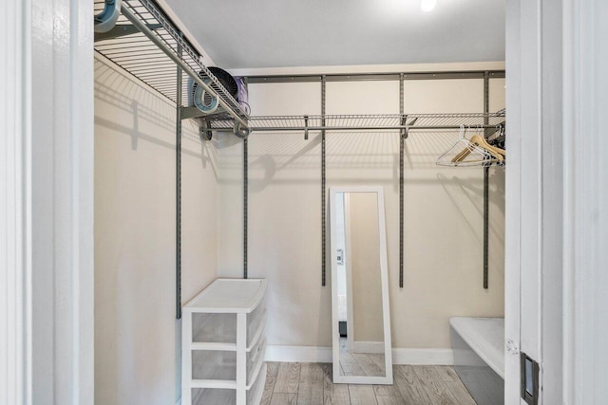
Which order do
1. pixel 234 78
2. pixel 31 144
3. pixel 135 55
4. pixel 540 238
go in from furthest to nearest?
pixel 234 78, pixel 135 55, pixel 540 238, pixel 31 144

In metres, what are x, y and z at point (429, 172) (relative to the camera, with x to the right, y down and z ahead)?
(1.01, -0.24, 2.10)

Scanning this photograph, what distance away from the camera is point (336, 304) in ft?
6.62

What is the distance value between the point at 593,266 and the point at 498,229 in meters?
2.04

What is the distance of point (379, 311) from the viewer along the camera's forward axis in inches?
80.0

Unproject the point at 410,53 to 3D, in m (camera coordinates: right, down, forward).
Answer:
(0.79, -1.11, 1.93)

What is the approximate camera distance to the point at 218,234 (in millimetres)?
2146

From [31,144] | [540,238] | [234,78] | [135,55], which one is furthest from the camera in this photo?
[234,78]

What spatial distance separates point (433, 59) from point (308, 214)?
1.55 m

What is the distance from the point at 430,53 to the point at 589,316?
2074 millimetres

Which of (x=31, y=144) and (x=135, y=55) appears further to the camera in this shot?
(x=135, y=55)

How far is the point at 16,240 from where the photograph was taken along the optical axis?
1.19 ft

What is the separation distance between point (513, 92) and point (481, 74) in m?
2.00

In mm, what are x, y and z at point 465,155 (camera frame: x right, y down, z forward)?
(1140, -334, 1833)

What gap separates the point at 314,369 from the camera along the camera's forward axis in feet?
6.67

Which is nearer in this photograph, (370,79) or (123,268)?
(123,268)

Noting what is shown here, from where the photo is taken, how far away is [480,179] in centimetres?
208

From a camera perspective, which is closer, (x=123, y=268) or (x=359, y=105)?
(x=123, y=268)

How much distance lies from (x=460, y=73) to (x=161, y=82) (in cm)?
217

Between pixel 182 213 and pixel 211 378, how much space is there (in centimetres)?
97

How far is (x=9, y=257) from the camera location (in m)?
0.36

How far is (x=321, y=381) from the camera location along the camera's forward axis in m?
1.90

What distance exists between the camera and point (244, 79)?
2.12 m
